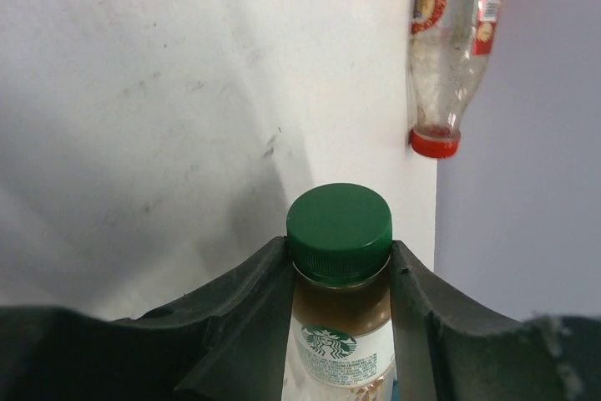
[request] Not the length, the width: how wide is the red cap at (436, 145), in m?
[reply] 0.024 m
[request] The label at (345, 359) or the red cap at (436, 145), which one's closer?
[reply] The label
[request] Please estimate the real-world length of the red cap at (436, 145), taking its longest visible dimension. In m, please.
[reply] 0.039 m
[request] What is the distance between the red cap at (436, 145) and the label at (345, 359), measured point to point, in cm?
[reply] 19.7 cm
